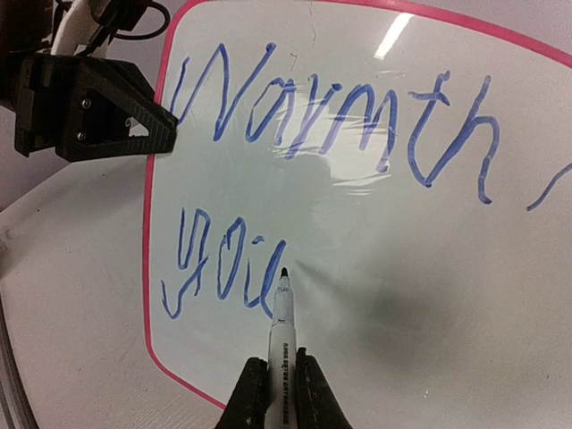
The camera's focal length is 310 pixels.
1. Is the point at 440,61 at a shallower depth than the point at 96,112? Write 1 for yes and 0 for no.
1
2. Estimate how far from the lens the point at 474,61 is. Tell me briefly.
It's 9.8 cm away.
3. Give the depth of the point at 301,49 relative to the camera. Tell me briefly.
12.7 cm or so.
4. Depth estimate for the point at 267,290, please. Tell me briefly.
Roughly 16.3 cm.
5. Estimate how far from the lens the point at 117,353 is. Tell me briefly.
The depth is 25.9 cm.
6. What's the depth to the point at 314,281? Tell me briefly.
15.0 cm.
